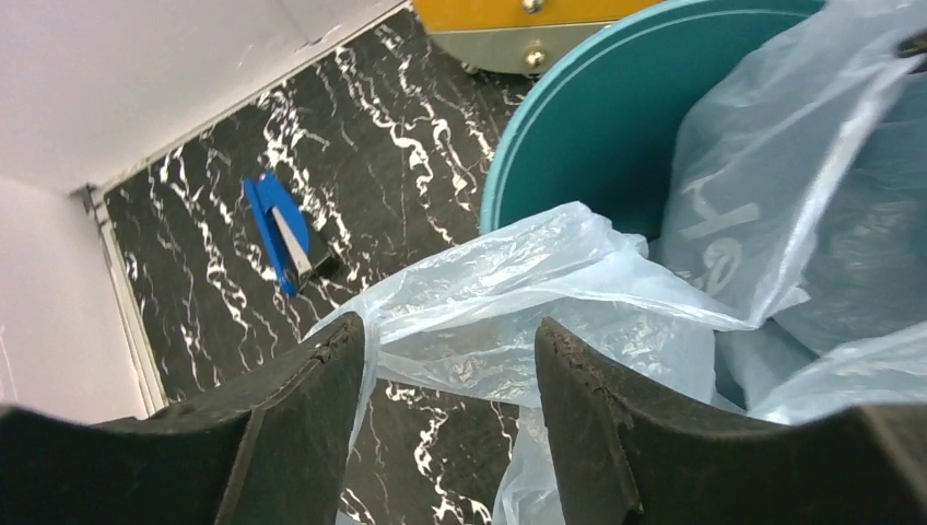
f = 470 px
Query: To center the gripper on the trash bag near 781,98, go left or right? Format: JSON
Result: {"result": "right"}
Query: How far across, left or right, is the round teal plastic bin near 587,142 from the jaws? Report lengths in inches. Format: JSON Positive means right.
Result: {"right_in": 3.4}
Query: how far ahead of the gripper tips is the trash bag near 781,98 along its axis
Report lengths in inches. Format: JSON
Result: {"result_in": 4.6}
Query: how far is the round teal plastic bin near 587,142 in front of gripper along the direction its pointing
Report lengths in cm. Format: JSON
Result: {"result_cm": 16.8}
